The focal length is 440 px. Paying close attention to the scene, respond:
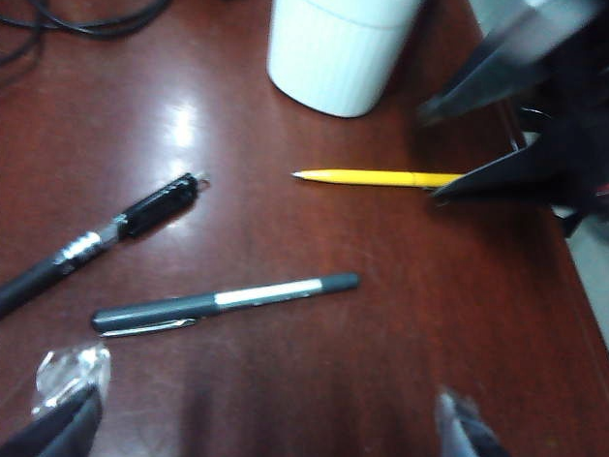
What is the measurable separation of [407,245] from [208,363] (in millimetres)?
135

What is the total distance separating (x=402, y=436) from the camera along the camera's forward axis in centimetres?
21.6

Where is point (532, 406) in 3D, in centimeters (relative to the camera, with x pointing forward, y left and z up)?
(23.3, -12.1, -9.5)

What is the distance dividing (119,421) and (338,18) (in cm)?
23.5

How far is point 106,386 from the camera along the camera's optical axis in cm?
20.9

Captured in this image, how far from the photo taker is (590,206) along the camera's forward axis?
0.663 feet

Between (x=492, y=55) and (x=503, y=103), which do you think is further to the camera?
(x=503, y=103)

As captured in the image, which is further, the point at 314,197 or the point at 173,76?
the point at 173,76

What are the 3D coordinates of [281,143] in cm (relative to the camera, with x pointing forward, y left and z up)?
(29.7, 1.6, 5.7)

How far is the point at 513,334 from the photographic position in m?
0.252

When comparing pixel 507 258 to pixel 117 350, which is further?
pixel 507 258

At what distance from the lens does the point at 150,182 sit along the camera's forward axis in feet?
0.878

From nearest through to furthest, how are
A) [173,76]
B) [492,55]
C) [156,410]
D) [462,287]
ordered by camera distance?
1. [156,410]
2. [492,55]
3. [462,287]
4. [173,76]

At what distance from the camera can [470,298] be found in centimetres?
26.0

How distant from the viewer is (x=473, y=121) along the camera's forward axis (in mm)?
337

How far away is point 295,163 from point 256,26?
13.7 centimetres

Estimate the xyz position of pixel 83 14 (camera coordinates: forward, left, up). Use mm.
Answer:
(332, 165, 160)

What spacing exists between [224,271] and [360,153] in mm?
127

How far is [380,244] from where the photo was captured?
10.58 inches

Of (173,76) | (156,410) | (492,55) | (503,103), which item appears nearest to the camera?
(156,410)

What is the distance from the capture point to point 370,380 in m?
0.228

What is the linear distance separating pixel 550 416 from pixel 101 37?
0.376 meters

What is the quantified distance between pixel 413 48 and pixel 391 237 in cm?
18.8
